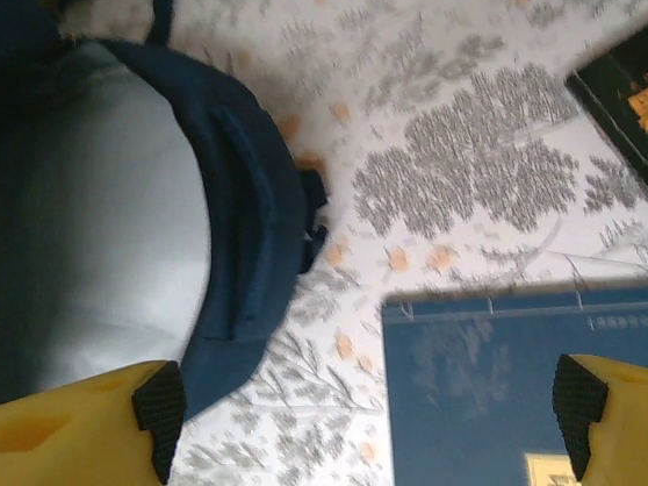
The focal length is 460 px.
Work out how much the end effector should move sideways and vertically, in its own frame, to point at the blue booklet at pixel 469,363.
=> 0.063 m right, then 0.126 m down
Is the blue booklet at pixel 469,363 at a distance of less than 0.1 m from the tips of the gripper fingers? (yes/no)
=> No
